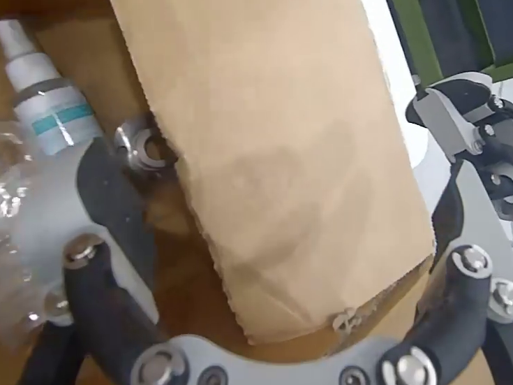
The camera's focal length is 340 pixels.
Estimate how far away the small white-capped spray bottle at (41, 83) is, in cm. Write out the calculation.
True size ≈ 3.0 cm
Edge pixels: (15, 105), (58, 71)
Apparent size = √((58 − 15)² + (105 − 71)²) = 55 px
Depth = focal length × true size / apparent size = 340 × 3.0 / 55 = 18.5 cm
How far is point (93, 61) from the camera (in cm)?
22.8
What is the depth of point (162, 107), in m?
0.135
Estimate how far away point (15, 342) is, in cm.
18.1
